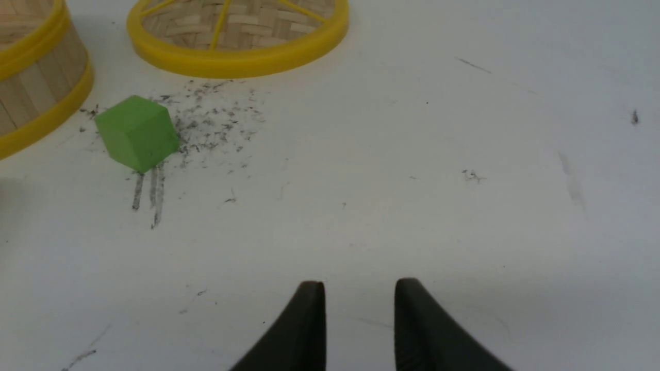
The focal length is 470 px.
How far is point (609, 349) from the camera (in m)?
0.200
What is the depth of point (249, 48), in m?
0.384
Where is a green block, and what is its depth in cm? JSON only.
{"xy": [136, 131], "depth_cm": 27.7}
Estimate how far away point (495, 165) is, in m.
0.287
